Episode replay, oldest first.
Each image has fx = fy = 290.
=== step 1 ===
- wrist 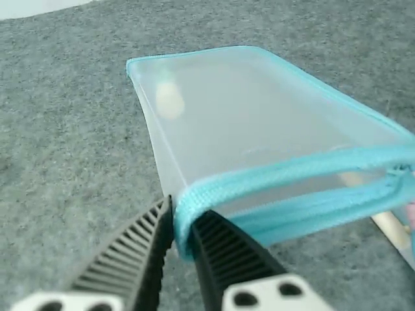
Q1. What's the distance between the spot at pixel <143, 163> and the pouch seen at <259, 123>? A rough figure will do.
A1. ~0.09 m

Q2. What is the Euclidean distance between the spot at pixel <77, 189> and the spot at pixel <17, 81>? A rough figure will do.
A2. ~0.14 m

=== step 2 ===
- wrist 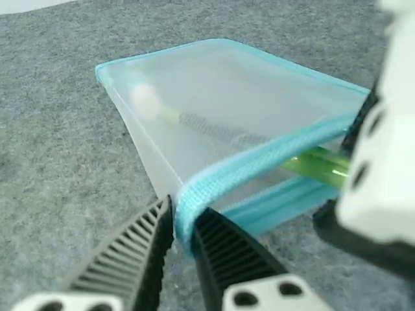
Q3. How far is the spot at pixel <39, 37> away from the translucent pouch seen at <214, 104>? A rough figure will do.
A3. ~0.21 m

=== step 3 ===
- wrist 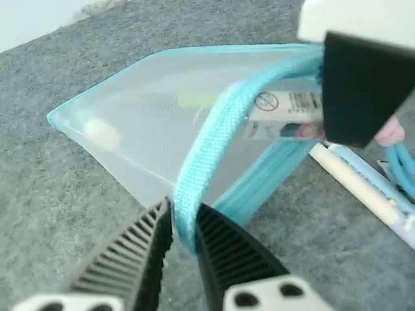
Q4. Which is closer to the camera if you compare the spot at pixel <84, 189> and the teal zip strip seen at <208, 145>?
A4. the teal zip strip seen at <208, 145>

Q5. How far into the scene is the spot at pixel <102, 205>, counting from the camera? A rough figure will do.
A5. ~0.21 m

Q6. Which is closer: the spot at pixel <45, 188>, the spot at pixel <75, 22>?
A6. the spot at pixel <45, 188>

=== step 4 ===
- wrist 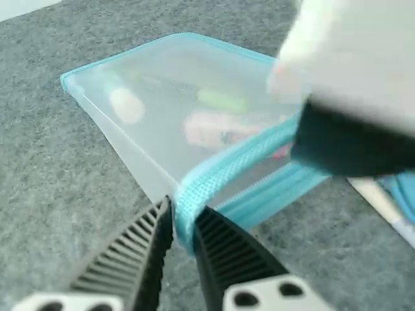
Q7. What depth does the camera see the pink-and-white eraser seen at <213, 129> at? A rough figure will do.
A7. ~0.21 m

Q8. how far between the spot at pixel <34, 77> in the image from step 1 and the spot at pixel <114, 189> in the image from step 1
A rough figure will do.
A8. ~0.15 m

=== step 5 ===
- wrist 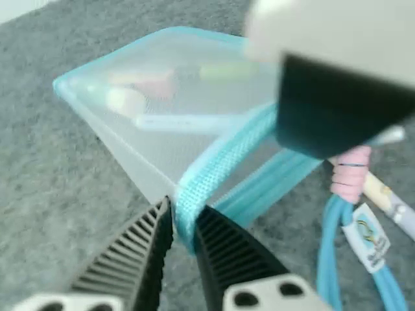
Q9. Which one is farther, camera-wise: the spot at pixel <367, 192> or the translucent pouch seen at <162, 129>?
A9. the translucent pouch seen at <162, 129>

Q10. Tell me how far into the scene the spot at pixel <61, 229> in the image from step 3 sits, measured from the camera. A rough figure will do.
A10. ~0.21 m

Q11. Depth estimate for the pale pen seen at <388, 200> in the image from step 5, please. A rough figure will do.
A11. ~0.17 m

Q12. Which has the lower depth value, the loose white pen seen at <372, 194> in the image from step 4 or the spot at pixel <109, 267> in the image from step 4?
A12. the spot at pixel <109, 267> in the image from step 4

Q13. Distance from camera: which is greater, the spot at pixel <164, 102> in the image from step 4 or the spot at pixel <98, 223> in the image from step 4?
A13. the spot at pixel <164, 102> in the image from step 4

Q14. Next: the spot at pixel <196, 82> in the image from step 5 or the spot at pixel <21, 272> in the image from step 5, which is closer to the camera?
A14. the spot at pixel <21, 272> in the image from step 5

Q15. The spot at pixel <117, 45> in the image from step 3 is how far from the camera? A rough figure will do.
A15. ~0.30 m

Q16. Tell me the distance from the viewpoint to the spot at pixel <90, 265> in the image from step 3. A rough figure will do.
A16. ~0.08 m

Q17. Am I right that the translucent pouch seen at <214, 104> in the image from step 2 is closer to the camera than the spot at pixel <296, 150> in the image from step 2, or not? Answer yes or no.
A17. no

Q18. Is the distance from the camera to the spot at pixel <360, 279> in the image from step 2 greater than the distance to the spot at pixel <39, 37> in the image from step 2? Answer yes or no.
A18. no

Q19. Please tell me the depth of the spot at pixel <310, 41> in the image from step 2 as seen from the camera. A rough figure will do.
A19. ~0.27 m

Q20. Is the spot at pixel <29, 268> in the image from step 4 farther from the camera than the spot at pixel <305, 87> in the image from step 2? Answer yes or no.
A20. no

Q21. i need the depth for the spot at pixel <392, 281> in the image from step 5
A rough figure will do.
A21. ~0.15 m

